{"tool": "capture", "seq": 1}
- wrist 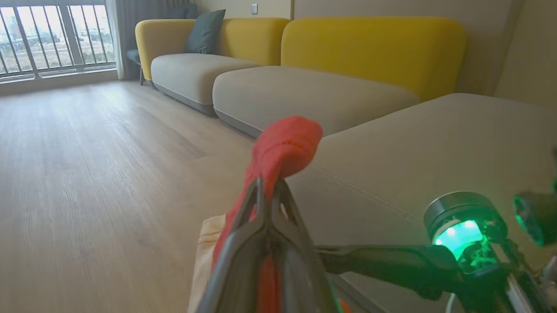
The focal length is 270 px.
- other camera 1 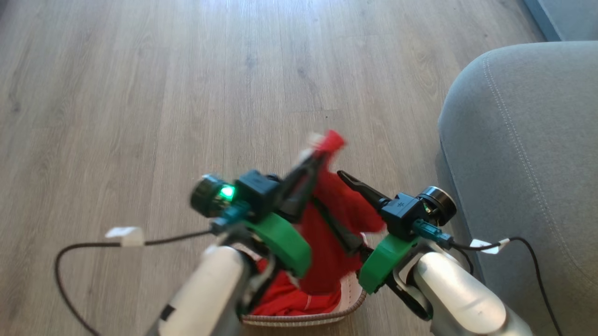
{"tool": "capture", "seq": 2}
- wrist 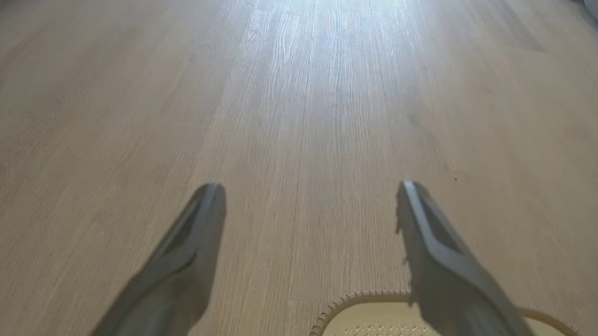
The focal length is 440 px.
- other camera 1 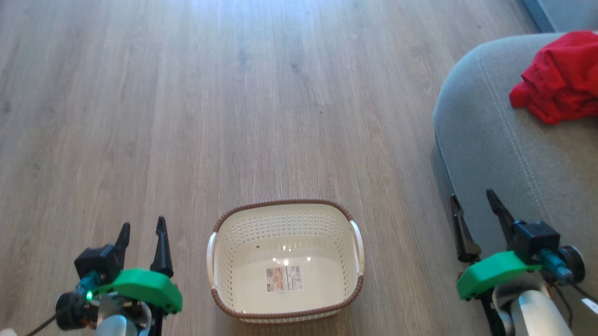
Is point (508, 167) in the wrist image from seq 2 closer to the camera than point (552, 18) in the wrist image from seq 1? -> yes
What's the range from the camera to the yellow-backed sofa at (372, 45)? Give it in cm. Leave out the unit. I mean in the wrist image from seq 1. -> 142.7
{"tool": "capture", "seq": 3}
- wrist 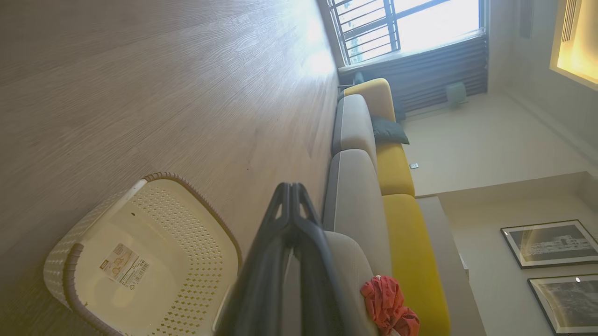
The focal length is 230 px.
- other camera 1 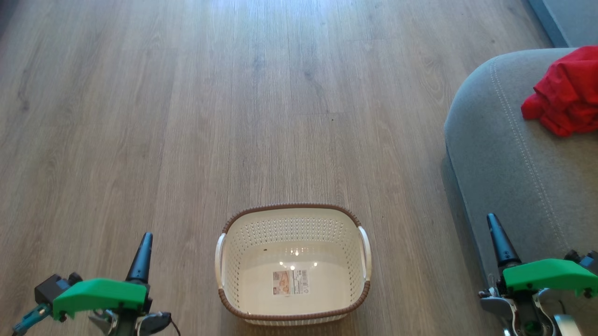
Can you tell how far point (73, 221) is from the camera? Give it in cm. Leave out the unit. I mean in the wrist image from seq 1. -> 96.9
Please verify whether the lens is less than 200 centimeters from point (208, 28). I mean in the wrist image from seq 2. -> yes
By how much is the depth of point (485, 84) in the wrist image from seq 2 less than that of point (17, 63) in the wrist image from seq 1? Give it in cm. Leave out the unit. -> 170.8
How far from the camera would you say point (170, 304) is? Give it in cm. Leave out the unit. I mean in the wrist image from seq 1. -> 69.0
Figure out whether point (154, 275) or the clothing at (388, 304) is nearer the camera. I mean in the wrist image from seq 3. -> point (154, 275)
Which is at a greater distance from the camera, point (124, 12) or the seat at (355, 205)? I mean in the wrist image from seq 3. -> seat at (355, 205)
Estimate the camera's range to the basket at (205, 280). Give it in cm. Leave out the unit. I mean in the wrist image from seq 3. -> 50.1
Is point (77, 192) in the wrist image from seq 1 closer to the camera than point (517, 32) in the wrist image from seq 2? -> yes
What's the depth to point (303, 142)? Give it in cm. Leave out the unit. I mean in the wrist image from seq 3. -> 146.6
